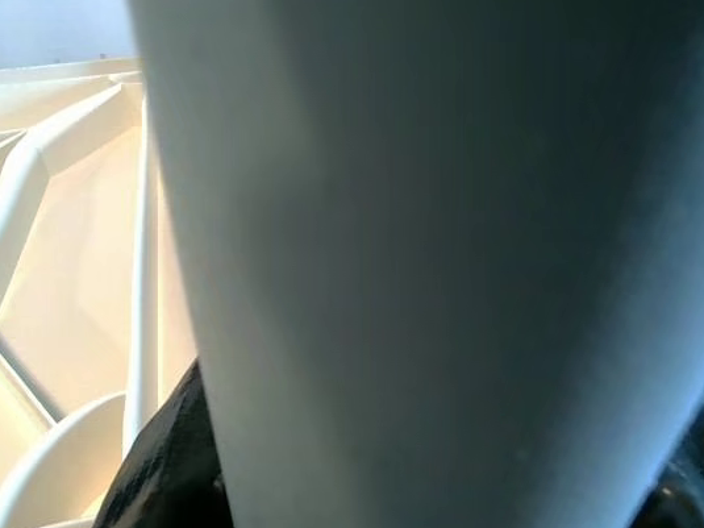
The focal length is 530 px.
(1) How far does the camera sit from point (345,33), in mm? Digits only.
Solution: 41
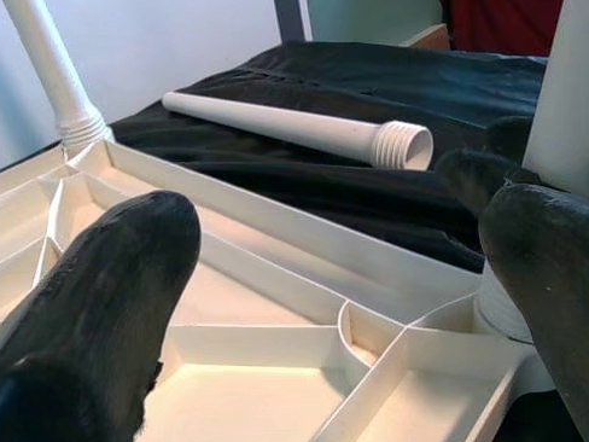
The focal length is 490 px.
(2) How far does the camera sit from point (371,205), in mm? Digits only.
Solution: 340
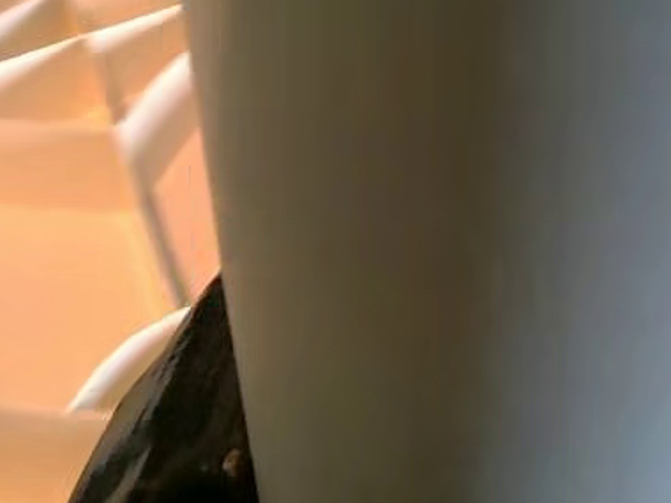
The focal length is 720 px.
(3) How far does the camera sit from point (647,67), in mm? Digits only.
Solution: 42
